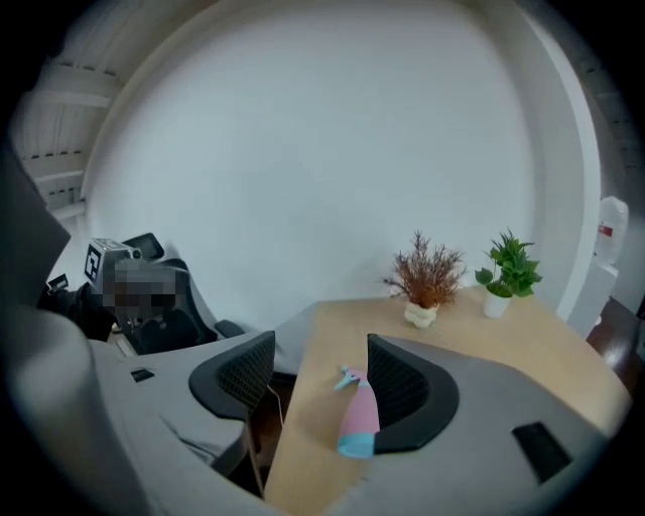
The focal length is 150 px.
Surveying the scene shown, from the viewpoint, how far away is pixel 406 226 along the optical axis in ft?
2.21

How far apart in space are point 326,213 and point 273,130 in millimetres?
508

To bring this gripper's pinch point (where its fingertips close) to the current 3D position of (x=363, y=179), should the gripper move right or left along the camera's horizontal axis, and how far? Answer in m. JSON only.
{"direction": "right", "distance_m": 0.196}

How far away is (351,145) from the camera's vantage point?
1.956 ft

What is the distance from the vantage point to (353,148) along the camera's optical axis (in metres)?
0.60

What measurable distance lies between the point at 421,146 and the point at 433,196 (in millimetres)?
245

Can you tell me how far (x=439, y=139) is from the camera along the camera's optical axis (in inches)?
20.32

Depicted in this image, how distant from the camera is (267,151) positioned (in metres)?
0.66

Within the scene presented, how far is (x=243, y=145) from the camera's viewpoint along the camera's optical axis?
25.78 inches

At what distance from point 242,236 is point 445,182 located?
113.4cm

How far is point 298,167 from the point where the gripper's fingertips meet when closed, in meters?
0.74

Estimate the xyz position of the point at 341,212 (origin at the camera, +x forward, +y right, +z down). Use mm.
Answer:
(701, 91, -213)

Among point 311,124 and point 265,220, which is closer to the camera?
point 311,124

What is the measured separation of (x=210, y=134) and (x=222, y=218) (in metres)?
0.54

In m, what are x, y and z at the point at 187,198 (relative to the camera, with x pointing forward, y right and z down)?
(0.801, -0.915, -0.403)

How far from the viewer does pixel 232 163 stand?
2.279ft

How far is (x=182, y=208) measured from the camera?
2.734 feet

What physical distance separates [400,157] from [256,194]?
738mm

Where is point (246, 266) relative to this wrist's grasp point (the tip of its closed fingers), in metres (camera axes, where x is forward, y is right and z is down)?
(0.798, -0.471, 0.008)

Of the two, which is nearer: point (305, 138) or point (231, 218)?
point (305, 138)

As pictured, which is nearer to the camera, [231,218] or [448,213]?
[448,213]

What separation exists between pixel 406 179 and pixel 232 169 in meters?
0.91

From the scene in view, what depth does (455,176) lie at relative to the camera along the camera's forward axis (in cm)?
56.1

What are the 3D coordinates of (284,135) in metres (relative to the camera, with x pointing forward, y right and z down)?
(0.616, -0.182, -0.594)
